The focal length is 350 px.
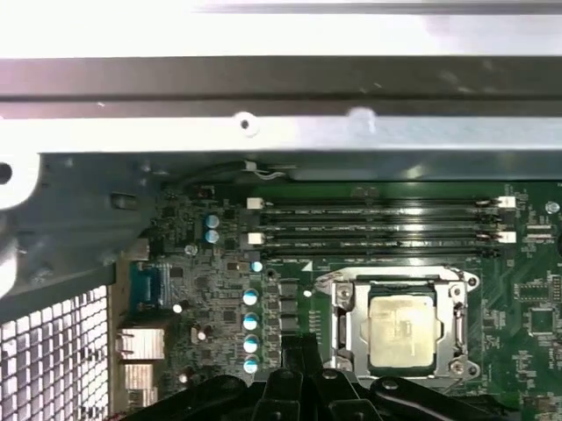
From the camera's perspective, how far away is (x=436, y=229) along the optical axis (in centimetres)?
21.6

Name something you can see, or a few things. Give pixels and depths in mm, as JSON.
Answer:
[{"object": "cpu cover", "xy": [338, 303], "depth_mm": 211}]

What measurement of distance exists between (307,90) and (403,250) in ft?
0.561

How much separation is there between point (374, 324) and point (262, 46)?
0.653 feet

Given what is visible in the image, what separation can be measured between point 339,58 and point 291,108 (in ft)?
0.043

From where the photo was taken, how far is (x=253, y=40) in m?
0.243

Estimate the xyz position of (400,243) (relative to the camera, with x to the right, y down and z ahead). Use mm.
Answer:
(75, 18, 216)

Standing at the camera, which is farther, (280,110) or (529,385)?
(529,385)

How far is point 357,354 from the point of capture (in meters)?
0.210

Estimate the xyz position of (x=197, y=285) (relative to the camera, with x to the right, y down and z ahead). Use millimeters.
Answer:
(-51, 44, 215)

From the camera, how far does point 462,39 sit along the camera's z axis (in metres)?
0.246

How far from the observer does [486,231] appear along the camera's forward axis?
0.693 ft

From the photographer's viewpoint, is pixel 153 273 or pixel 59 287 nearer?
pixel 59 287

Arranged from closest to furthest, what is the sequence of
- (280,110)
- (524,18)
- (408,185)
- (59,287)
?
(280,110)
(59,287)
(408,185)
(524,18)

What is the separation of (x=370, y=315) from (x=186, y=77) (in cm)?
18.2

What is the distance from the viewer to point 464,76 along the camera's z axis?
2.64 inches

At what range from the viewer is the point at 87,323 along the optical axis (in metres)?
0.160

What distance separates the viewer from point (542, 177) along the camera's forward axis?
20.9 centimetres
